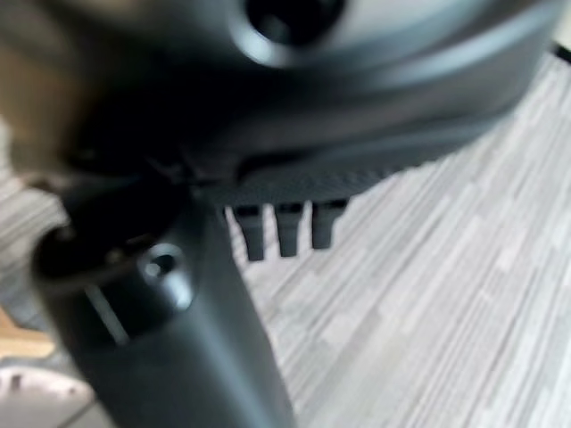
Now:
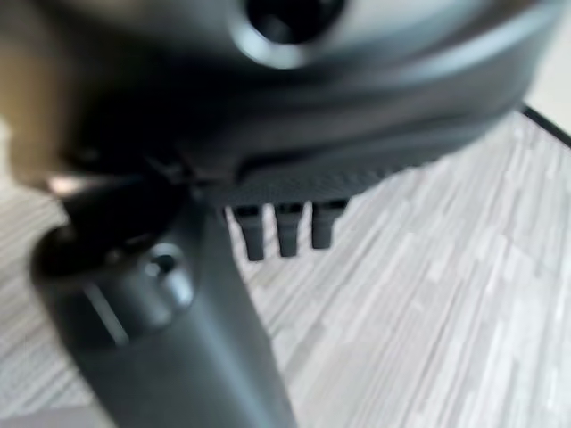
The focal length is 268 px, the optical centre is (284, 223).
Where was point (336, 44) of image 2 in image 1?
moved
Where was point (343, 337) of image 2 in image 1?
[403, 326]
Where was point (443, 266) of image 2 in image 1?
[514, 254]
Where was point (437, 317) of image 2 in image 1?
[508, 310]
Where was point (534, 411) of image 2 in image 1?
out of view
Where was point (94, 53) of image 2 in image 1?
on the gripper
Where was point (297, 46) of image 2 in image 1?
moved
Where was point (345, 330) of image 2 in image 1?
[405, 319]
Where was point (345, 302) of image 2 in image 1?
[404, 290]
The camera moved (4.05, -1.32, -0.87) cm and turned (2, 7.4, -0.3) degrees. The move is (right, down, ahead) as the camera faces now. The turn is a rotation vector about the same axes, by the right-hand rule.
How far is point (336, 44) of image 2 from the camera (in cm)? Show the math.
Same point in image 1: it moved, so can't triangulate
Depth by eye ≈ 4.3 cm
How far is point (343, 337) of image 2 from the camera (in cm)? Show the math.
Same point in image 1: (403, 326)
Lens distortion: small
Without the rotation = (403, 326) rotated by (-2, -7.4, 0.3) degrees = (364, 332)
Shift in x = 364 - 343 = 21 px
Pixels from centre = 364 - 284 = 80 px
Depth = (focal length * move right - pixels from centre * move ahead) / shift = (268 * 4.05 - 80 * (-0.87)) / 21 = (1085.4 - (-69.6)) / 21 = 1155 / 21 = 55.0 cm
